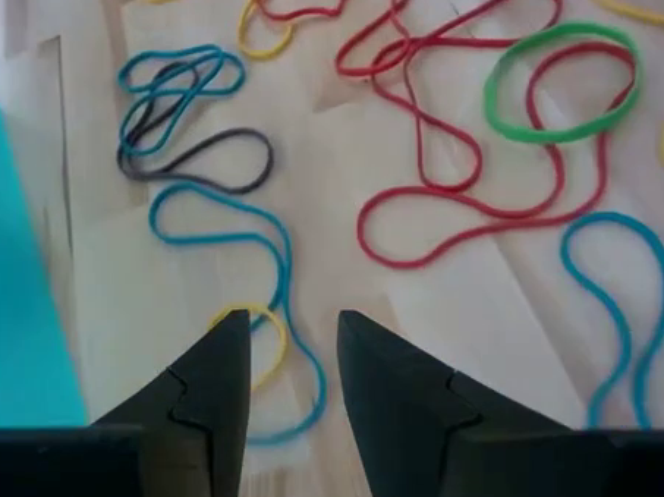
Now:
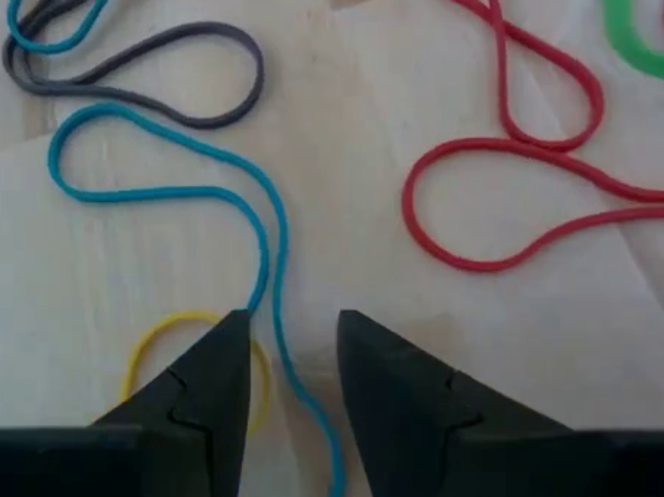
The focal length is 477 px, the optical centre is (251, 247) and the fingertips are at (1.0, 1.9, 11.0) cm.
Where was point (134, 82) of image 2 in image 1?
[195, 168]
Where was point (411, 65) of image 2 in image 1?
[363, 144]
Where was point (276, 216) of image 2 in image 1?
[284, 242]
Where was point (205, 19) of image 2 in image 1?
[237, 126]
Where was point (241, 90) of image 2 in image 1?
[259, 168]
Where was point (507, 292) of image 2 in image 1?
[423, 279]
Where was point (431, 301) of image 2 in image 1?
[376, 287]
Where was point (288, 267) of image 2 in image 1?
[293, 273]
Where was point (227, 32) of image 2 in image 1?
[250, 133]
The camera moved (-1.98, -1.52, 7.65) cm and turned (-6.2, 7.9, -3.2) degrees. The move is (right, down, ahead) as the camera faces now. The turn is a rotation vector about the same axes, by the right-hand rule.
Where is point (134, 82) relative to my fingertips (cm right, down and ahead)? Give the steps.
In image 1: (195, 168)
Lens distortion: small
Corrected for the turn = (195, 168) rotated by (6.2, -7.9, 3.2) degrees = (131, 106)
Disparity in y = 106 - 82 = 24 px
Pixels from centre = 106 - 247 = -141 px
Depth = (focal length · move down - pixels from centre · move ahead) / disparity = (477 · (-1.52) - (-141) · 7.65) / 24 = (-725.04 - (-1078.65)) / 24 = 353.61 / 24 = 14.7 cm
Right of the camera = (x - centre x) · depth / focal length = (134 - 251) · 14.7 / 477 = -3.6 cm
Down from the camera = (y - centre y) · depth / focal length = (82 - 247) · 14.7 / 477 = -5.1 cm
From the fingertips = (right, down, depth) - fingertips = (-3.6, -5.1, 14.7) - (1.0, 1.9, 11.0) = (-4.6, -7.0, 3.7) cm
Between the fingers? no
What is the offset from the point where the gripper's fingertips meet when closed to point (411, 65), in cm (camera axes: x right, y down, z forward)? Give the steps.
In image 1: (363, 144)
Lens distortion: small
Corrected for the turn = (363, 144) rotated by (6.2, -7.9, 3.2) degrees = (305, 96)
Disparity in x = 305 - 411 = -106 px
Pixels from centre = 305 - 251 = 54 px
Depth = (focal length · move right - pixels from centre · move ahead) / disparity = (477 · (-1.98) - 54 · 7.65) / (-106) = (-944.46 - 413.1) / (-106) = -1357.56 / (-106) = 12.8 cm
Right of the camera = (x - centre x) · depth / focal length = (411 - 251) · 12.8 / 477 = 4.3 cm
Down from the camera = (y - centre y) · depth / focal length = (65 - 247) · 12.8 / 477 = -4.9 cm
From the fingertips = (right, down, depth) - fingertips = (4.3, -4.9, 12.8) - (1.0, 1.9, 11.0) = (3.3, -6.8, 1.8) cm
Between the fingers? no
